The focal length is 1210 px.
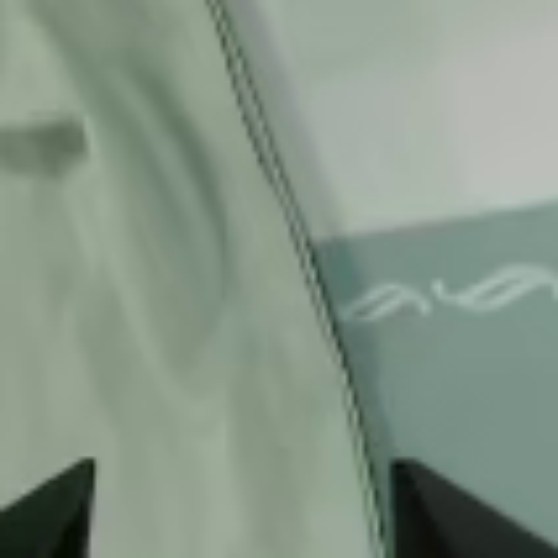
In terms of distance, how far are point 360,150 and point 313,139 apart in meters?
0.01

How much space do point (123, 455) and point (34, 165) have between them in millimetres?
96

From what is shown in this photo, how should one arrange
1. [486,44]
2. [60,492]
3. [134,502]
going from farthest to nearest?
[134,502]
[486,44]
[60,492]

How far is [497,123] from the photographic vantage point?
29.4 centimetres

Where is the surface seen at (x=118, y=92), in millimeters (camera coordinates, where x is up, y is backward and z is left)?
(55, -353, 47)

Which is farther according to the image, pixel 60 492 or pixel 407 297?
pixel 407 297

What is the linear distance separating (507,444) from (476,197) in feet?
0.21

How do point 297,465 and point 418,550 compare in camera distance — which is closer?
point 418,550

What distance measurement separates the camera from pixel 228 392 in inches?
13.94

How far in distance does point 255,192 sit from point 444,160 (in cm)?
5.8

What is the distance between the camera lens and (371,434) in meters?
0.33

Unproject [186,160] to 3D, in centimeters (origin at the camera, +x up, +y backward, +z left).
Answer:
(3.4, -34.6, 2.7)

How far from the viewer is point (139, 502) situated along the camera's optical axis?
0.38m

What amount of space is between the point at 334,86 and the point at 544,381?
0.09 m

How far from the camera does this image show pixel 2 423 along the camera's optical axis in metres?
0.41

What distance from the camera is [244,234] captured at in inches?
13.38

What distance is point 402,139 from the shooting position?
12.13 inches

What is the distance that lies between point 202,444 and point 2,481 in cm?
8.9

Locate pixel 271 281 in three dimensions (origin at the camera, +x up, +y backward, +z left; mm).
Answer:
(-1, -338, 2)

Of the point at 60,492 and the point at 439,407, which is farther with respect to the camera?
the point at 439,407

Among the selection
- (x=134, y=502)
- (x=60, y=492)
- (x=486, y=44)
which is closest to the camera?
(x=60, y=492)

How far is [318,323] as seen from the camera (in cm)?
33.2

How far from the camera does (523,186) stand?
0.961ft
